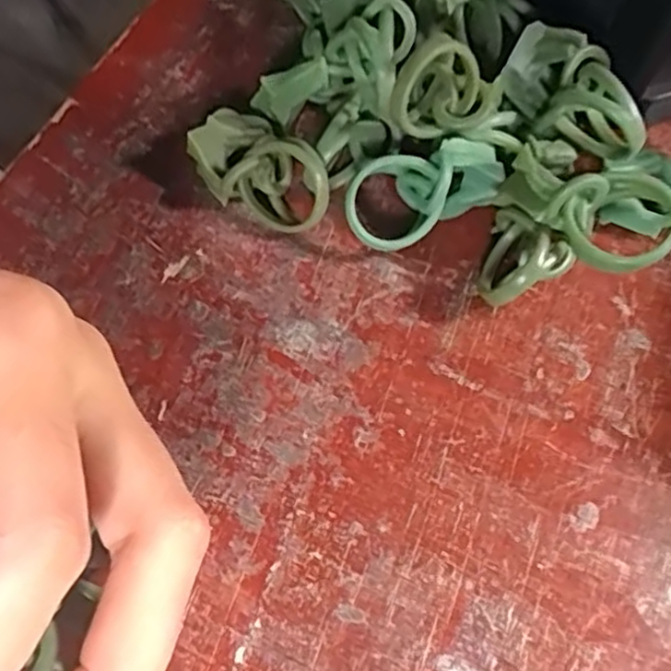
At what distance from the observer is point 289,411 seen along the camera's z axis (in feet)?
0.578

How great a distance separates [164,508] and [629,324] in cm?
14.4

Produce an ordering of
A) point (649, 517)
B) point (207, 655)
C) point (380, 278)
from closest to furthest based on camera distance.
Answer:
point (207, 655)
point (649, 517)
point (380, 278)

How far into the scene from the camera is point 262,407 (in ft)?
0.579

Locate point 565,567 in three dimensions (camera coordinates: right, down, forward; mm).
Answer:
(57, 57, 161)

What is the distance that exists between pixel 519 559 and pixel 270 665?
65 mm

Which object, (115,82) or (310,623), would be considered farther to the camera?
(115,82)

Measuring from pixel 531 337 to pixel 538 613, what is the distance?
0.247ft

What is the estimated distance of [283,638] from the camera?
14.8 cm

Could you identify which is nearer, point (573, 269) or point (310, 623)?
point (310, 623)

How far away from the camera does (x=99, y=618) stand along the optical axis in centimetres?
10.5

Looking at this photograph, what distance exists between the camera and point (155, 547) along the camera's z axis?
4.32 inches

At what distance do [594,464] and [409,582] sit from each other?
5.9 cm

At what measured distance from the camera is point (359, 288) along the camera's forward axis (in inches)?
7.73

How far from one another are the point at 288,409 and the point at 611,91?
4.62 inches

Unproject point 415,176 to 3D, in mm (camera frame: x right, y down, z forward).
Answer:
(22, -43, 195)

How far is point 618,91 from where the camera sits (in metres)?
0.185

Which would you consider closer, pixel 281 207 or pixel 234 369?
pixel 234 369

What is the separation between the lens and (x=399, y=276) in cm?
19.9

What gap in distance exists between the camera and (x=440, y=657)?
5.84 inches

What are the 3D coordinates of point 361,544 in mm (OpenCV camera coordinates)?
(6, 52, 160)

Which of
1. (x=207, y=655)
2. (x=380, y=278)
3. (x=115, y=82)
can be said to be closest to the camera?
(x=207, y=655)

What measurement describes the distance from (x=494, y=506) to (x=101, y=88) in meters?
0.178
